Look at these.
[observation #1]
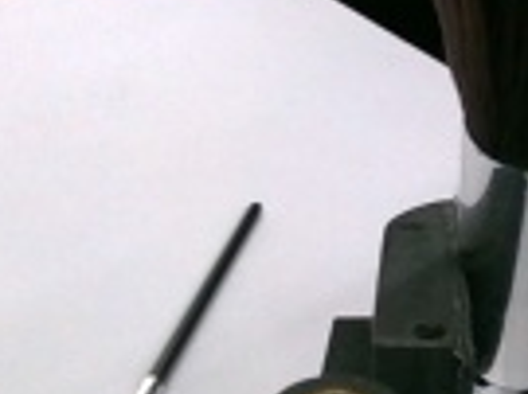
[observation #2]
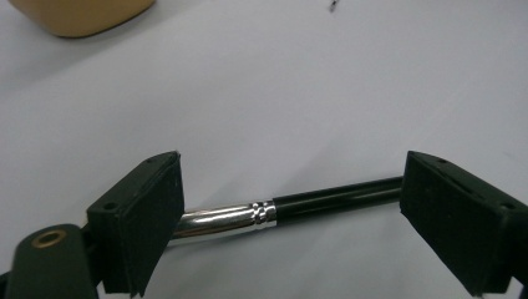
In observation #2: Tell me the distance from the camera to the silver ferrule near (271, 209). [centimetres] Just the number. 11.7
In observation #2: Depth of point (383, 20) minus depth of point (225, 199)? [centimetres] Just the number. 7.3
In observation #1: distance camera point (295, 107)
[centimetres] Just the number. 45.6
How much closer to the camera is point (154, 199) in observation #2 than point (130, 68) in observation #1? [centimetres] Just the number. 38.0
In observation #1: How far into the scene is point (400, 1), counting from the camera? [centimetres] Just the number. 137.8
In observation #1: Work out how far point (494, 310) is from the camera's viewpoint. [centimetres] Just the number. 8.6
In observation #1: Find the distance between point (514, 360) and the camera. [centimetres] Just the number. 8.9
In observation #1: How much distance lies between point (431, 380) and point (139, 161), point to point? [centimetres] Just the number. 31.8
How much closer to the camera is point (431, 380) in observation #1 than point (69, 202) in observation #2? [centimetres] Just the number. 4.6
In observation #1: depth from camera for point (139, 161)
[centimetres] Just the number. 38.5
